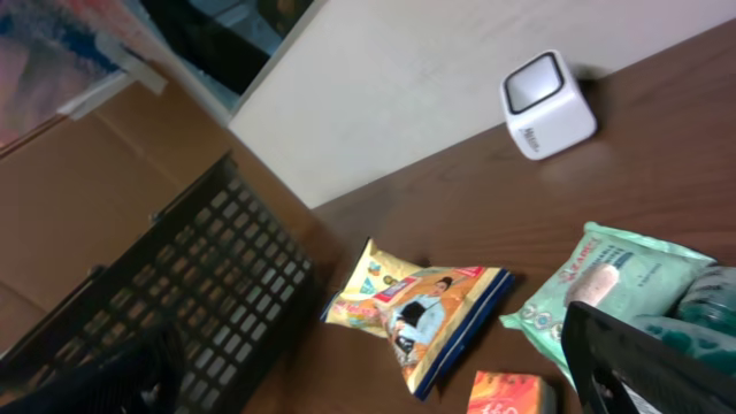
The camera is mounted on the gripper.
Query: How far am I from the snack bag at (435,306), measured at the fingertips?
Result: ~254 millimetres
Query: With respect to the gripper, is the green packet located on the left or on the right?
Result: right
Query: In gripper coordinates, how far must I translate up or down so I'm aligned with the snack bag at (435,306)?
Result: down 150 millimetres
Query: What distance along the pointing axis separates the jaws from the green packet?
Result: ~135 millimetres
